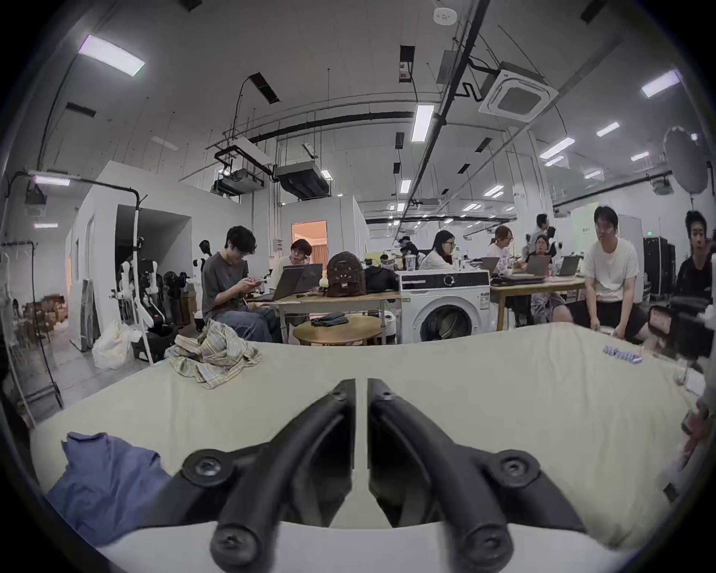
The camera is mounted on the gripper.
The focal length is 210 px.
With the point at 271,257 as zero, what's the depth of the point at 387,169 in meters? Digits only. 0.99
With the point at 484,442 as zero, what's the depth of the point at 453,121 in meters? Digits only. 4.25
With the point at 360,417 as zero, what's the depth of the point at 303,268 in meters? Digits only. 1.11
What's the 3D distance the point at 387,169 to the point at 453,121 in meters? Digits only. 2.89
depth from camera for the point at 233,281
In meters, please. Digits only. 1.47
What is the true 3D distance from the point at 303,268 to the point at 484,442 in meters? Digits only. 1.45
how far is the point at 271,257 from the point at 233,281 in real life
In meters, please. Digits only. 4.60
